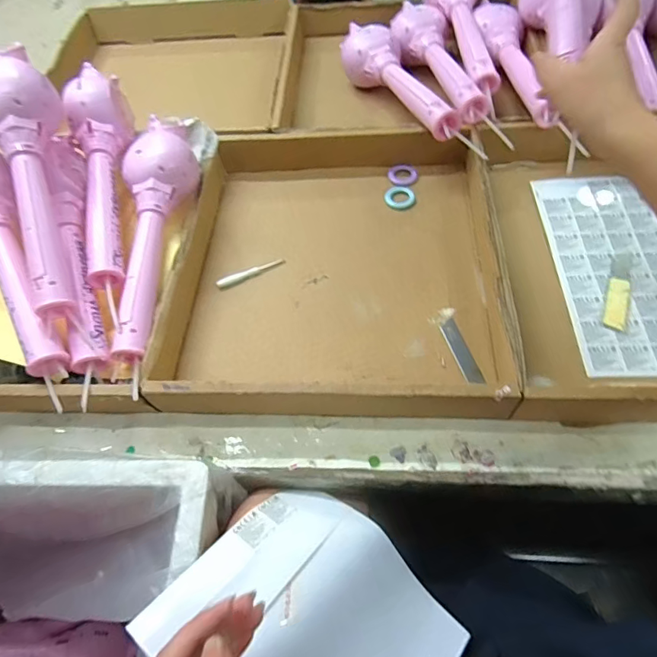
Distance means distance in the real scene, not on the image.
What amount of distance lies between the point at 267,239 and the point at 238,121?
0.612 feet

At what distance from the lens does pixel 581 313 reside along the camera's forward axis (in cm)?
48.7

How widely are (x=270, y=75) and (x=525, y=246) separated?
1.465 ft

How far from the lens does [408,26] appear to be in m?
0.693

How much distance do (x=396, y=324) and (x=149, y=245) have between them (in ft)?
0.939

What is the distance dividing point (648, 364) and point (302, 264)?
0.378 metres

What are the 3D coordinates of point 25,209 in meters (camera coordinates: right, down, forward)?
(-0.301, -0.119, 0.460)

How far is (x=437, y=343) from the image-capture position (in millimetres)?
485

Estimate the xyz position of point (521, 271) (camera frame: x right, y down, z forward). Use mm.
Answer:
(224, -66, 537)

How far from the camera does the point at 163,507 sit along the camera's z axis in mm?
406

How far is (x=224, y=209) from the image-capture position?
61.7 cm

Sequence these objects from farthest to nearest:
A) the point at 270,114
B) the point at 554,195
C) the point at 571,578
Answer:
the point at 571,578 > the point at 270,114 > the point at 554,195

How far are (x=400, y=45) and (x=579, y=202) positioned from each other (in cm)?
36.2

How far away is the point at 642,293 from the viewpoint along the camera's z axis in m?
0.491

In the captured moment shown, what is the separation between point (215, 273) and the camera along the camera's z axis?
0.557 metres

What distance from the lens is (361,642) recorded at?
0.378 m

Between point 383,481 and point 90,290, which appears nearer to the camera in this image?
point 383,481

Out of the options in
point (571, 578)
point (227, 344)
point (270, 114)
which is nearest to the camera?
point (227, 344)

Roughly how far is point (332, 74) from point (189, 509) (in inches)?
26.92

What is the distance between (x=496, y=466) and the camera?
16.55 inches

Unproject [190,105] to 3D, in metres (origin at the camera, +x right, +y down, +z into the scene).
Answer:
(-0.201, -0.323, 0.670)

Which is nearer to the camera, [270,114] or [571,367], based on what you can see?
[571,367]
